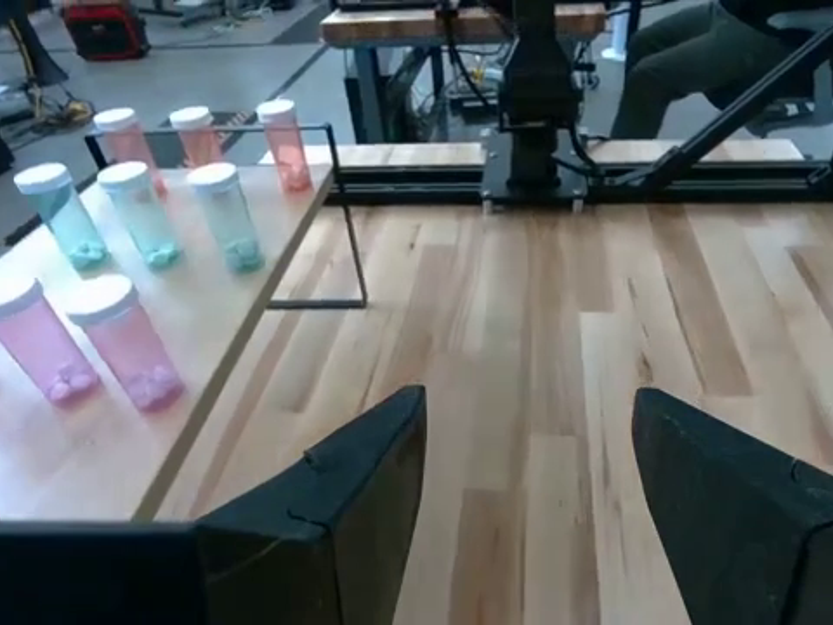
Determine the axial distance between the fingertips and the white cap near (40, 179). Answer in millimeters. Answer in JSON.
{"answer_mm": 239}
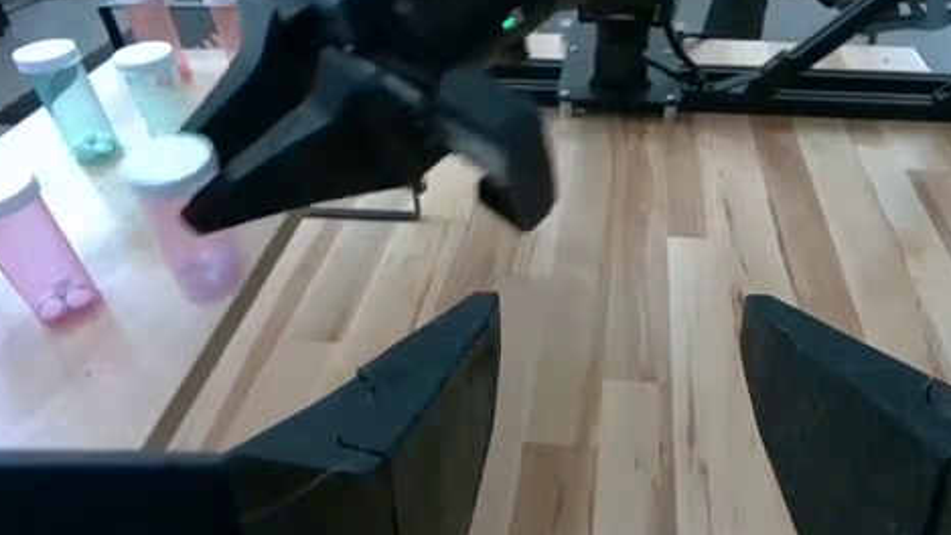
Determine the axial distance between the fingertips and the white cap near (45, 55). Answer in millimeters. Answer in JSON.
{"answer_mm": 240}
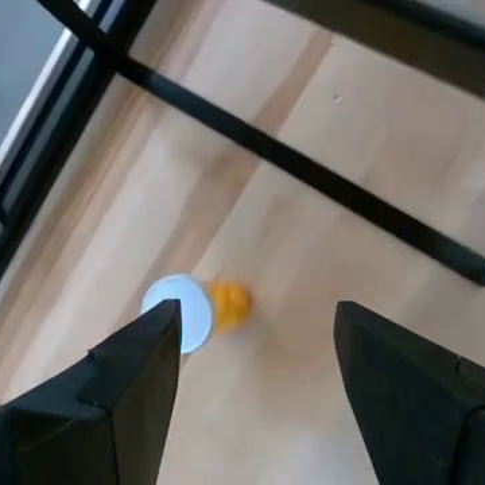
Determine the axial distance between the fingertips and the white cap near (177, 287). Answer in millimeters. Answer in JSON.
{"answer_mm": 36}
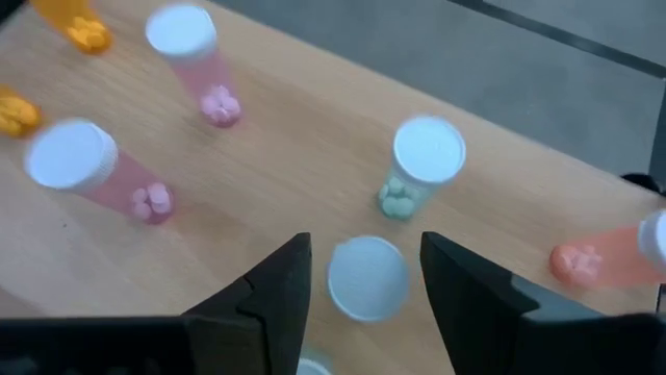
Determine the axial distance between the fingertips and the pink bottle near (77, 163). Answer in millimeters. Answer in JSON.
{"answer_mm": 15}
